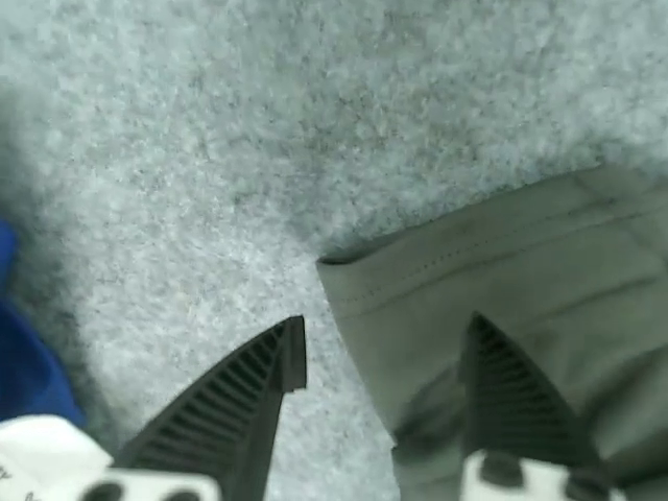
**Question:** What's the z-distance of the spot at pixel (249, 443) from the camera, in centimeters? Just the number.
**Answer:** 8.9

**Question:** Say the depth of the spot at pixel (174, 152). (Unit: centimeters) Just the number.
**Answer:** 14.0

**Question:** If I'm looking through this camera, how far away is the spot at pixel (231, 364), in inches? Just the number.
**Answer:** 4.2

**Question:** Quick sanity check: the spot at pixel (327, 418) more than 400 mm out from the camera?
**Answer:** nope

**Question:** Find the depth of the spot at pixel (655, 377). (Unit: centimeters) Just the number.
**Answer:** 15.6

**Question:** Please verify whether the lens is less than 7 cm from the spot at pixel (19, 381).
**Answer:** nope

